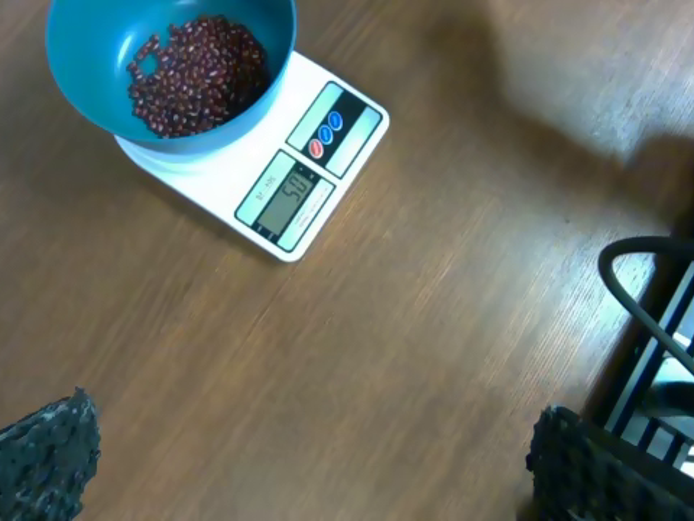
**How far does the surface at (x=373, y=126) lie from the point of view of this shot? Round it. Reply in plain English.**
39 centimeters, roughly.

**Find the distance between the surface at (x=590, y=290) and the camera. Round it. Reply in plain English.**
Roughly 39 centimeters from the viewpoint.

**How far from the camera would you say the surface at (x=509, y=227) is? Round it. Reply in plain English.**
Somewhere near 40 centimeters.

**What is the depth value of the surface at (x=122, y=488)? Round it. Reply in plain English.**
About 35 centimeters from the camera.

